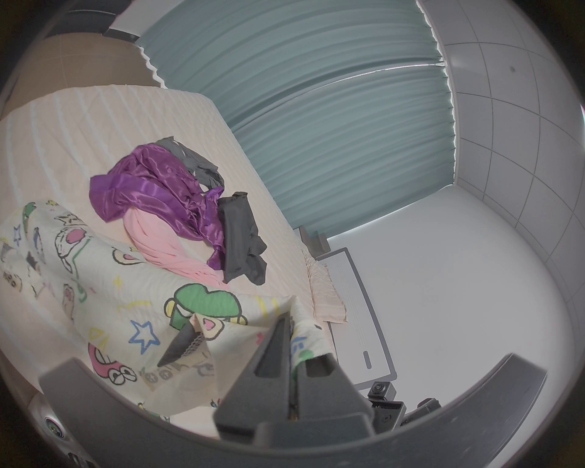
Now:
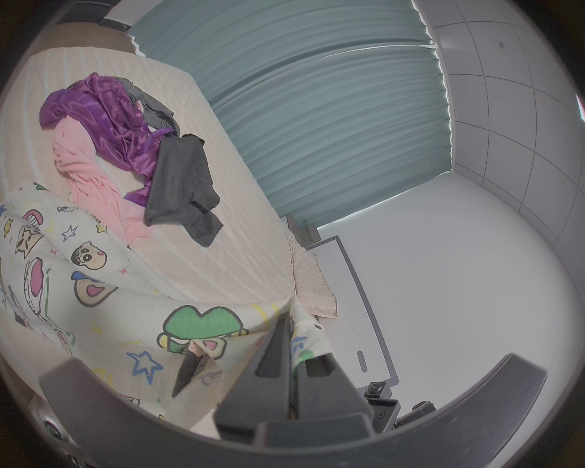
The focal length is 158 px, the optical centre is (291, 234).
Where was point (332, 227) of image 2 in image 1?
[341, 238]
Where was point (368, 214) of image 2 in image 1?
[375, 226]
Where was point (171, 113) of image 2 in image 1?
[215, 168]
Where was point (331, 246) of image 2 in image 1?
[341, 257]
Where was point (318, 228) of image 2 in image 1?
[328, 239]
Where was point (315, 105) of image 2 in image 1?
[329, 128]
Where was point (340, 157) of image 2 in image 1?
[350, 176]
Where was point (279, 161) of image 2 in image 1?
[294, 180]
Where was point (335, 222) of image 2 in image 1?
[344, 233]
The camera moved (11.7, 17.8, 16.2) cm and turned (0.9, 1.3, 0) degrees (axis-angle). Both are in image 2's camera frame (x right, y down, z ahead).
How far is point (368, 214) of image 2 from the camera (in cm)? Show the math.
Match in image 1: (375, 226)
Lens distortion: too large to triangulate
Estimated depth ~ 180.8 cm
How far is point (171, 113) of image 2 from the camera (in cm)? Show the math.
Match in image 1: (215, 168)
Lens distortion: too large to triangulate
Estimated depth ~ 37.3 cm
